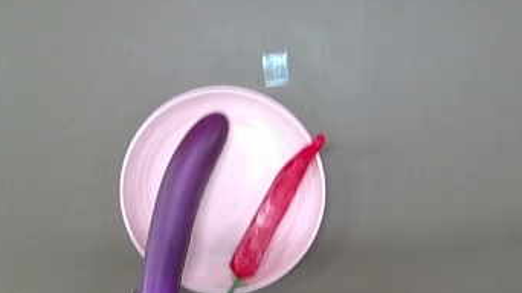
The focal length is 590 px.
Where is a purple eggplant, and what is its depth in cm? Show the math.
Pixel: (188, 171)
Edge pixels: (148, 235), (187, 247)
Apparent size = √((187 − 148)² + (247 − 235)²) = 41 px
Actual size ≈ 3.8 cm
Depth = focal length × actual size ÷ apparent size = 590 × 3.8 ÷ 41 = 54.7 cm
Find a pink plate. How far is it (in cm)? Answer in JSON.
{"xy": [266, 136], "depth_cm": 57.3}
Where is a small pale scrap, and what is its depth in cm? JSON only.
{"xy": [277, 60], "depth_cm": 58.0}
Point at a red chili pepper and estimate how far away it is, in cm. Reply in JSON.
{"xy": [280, 194], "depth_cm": 55.4}
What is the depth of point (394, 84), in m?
0.574
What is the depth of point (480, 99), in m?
0.570
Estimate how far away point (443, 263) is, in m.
0.573
